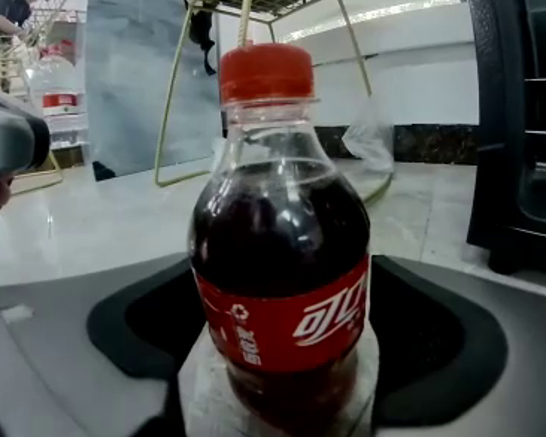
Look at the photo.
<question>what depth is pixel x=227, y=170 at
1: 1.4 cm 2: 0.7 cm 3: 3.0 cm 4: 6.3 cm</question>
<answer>4: 6.3 cm</answer>
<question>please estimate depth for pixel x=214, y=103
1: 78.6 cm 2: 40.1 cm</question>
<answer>1: 78.6 cm</answer>
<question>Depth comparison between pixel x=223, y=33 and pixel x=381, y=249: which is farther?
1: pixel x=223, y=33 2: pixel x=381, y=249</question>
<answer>1: pixel x=223, y=33</answer>
